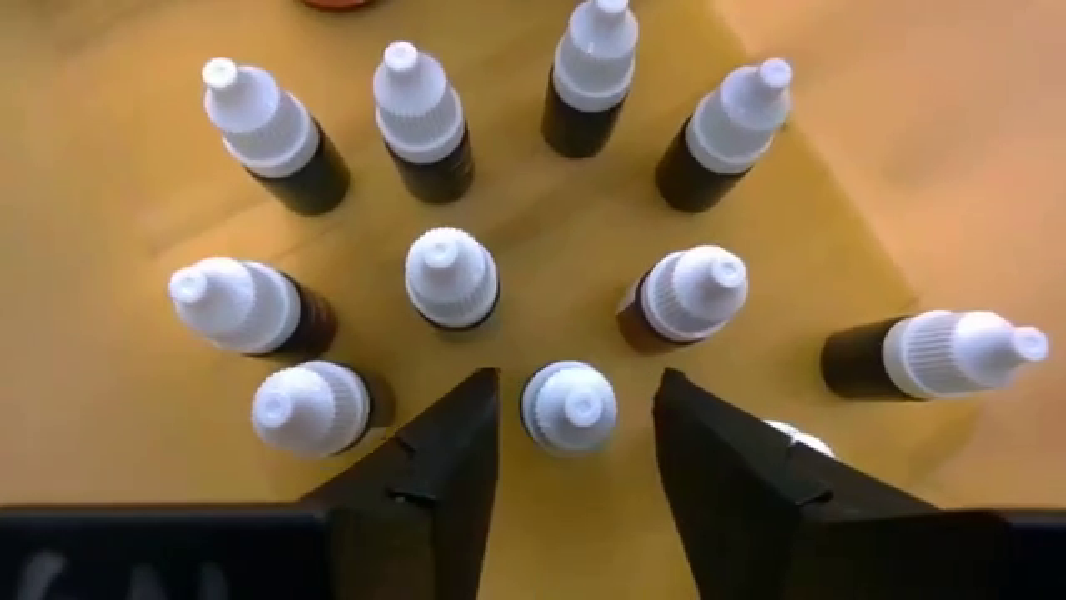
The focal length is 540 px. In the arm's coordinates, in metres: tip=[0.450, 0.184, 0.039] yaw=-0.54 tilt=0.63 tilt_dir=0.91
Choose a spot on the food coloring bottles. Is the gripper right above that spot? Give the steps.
Food coloring bottles: pixel (450, 274)
Where the gripper would land: (587, 399)
Offset right in the image ≈ -0.027 m
Offset up in the image ≈ 0.019 m
Image right, in the arm's axes = (cos(yaw), sin(yaw)) = (cos(-0.54), sin(-0.54)) = (0.858, -0.514)
Image up, in the arm's axes = (-sin(yaw), cos(yaw)) = (0.514, 0.858)
Move = offset right × image right + offset up × image up = -0.027 × (0.858, -0.514) + 0.019 × (0.514, 0.858) = (-0.013, 0.030) m
Target = tip + move = (0.450, 0.184) + (-0.013, 0.030) = (0.437, 0.214) m
Length of the move = √((-0.013)² + 0.030²) = 0.033 m
Lined up (within 0.02 m)? 0.033 ≥ 0.02, so no
